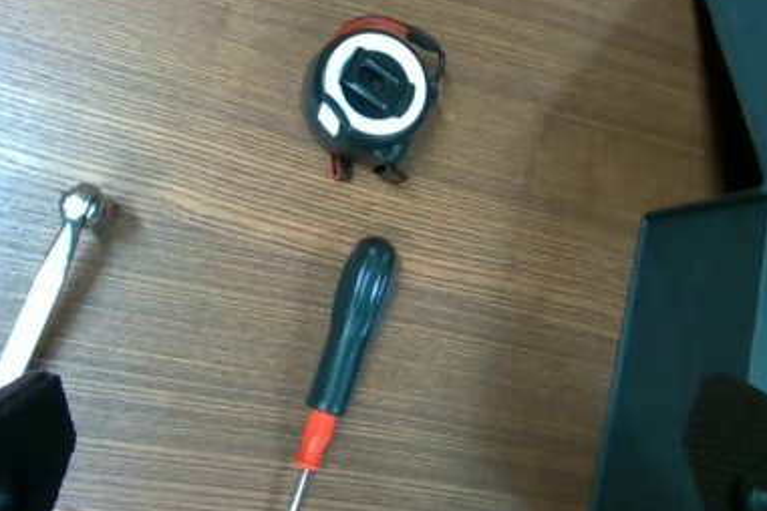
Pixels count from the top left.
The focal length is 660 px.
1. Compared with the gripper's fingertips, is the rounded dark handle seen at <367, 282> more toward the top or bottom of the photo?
Top.
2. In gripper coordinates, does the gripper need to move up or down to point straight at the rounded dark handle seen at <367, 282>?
Down.
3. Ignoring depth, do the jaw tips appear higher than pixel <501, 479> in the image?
Yep.
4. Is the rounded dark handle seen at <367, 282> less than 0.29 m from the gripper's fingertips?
Yep.
